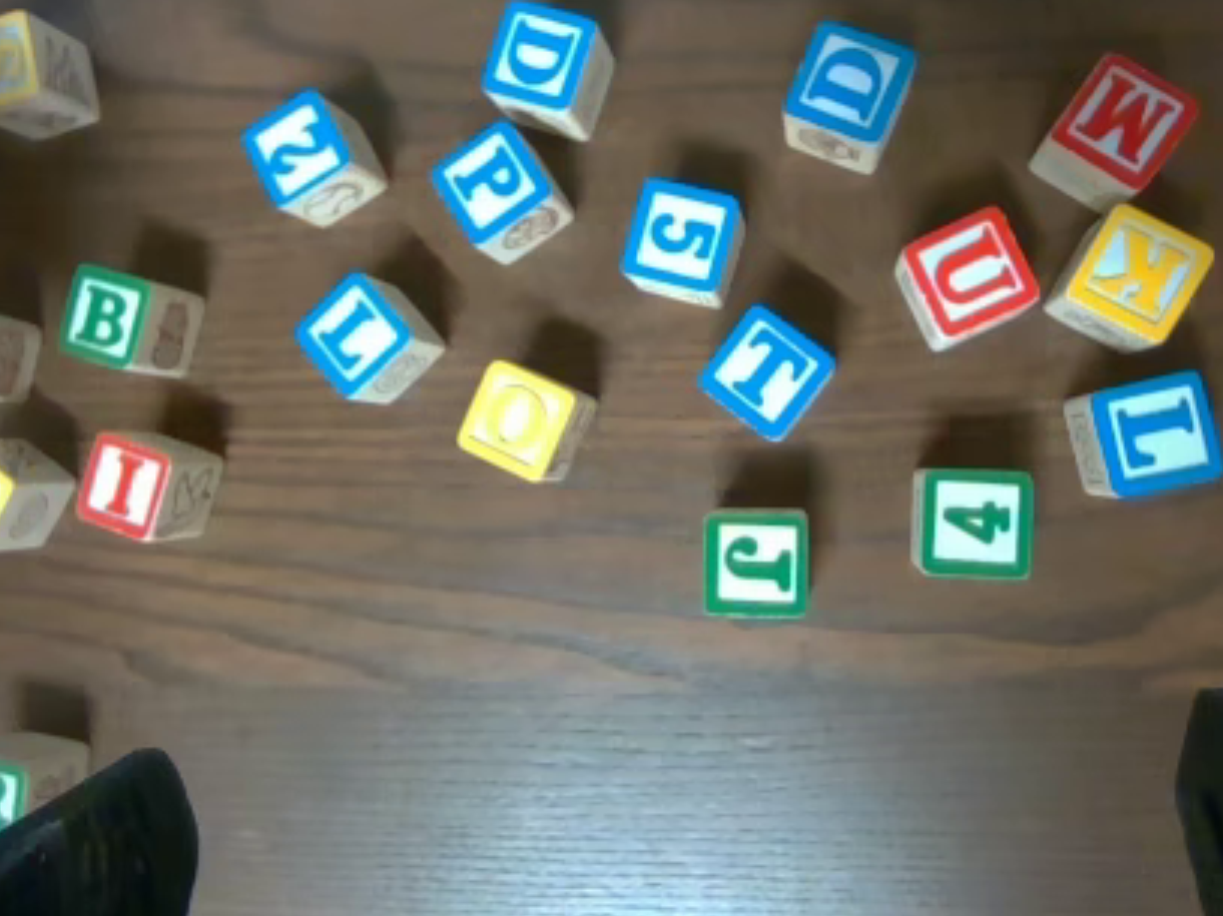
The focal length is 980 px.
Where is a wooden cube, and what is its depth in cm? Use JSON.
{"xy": [22, 64], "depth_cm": 32.9}
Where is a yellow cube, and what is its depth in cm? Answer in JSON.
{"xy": [530, 418], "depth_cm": 29.8}
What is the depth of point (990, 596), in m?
0.30
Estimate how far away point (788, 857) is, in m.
0.31
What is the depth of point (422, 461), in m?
0.34
